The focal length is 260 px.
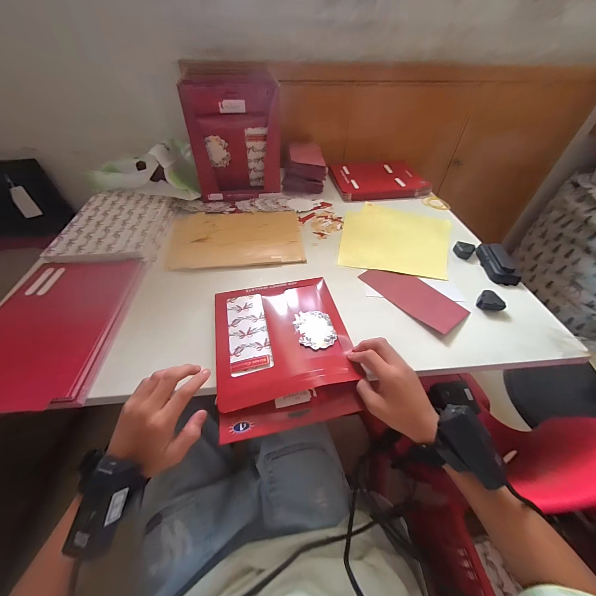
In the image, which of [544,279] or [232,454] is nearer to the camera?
[232,454]

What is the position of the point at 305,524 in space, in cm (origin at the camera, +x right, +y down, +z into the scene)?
(1.1, 31.1, 35.0)

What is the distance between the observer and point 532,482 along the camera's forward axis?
440 millimetres

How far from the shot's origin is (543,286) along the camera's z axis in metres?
1.100

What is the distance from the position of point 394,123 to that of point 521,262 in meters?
0.834

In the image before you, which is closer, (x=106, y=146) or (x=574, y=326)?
(x=106, y=146)

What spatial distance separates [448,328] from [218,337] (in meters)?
0.357

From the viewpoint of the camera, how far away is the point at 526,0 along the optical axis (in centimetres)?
69.4

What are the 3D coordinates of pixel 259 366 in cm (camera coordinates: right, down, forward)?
(-5.1, 9.3, 34.3)

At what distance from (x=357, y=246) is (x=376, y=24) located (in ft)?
2.106

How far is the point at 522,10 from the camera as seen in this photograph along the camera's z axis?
0.706 meters

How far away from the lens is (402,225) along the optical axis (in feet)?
2.036

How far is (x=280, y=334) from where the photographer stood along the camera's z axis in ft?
1.237

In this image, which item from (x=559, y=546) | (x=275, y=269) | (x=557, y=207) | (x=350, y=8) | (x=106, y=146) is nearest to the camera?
(x=559, y=546)

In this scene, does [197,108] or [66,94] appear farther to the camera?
[66,94]

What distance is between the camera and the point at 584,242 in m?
0.969

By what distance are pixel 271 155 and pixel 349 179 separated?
0.260 m

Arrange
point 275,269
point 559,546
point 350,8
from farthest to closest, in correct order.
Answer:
point 350,8 → point 275,269 → point 559,546

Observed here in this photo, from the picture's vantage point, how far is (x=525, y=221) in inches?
44.86

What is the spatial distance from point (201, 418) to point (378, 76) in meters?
1.068

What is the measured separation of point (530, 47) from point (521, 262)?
2.505ft

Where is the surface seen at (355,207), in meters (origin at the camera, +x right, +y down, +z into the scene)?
(0.152, -0.238, 0.672)

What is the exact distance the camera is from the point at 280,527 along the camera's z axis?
349 millimetres
